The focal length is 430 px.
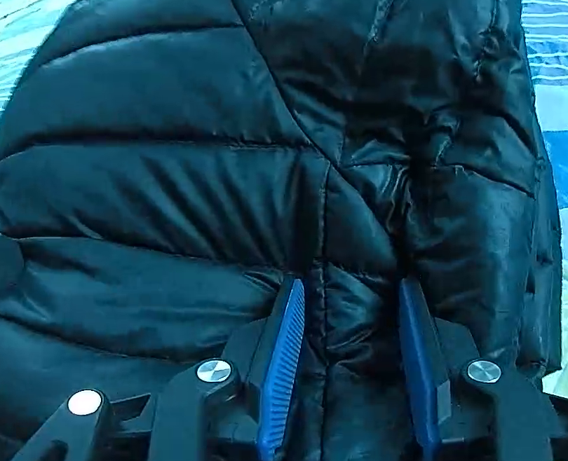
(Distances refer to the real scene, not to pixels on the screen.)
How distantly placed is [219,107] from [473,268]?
3.96 inches

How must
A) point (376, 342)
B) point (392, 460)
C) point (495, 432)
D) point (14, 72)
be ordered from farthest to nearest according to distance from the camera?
point (14, 72), point (376, 342), point (392, 460), point (495, 432)

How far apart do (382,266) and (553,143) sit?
133 mm

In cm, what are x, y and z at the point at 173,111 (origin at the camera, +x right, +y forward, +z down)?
(-4.2, 15.4, -4.3)

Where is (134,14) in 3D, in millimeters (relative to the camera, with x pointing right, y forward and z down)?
(-71, 169, -94)

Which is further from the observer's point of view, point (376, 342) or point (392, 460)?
point (376, 342)

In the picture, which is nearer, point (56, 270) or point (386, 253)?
point (386, 253)

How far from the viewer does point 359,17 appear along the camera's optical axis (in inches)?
5.48

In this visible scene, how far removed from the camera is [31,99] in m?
0.180

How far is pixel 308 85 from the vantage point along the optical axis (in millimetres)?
144

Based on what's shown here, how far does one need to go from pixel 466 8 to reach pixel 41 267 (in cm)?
19.4

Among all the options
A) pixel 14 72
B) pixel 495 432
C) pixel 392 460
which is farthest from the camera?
pixel 14 72

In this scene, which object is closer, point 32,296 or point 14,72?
point 32,296

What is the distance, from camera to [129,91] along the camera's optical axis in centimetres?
16.0

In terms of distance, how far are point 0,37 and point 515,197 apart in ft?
2.093

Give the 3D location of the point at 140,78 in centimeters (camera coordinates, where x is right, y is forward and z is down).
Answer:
(-5.9, 15.9, -5.9)

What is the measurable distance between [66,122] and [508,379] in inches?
7.23

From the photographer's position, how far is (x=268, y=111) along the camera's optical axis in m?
0.144

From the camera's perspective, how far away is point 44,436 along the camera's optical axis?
0.208ft

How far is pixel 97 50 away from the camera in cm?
17.0

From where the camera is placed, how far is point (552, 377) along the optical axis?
13.2 centimetres

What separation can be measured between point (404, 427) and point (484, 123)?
98mm

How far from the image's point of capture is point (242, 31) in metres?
0.152
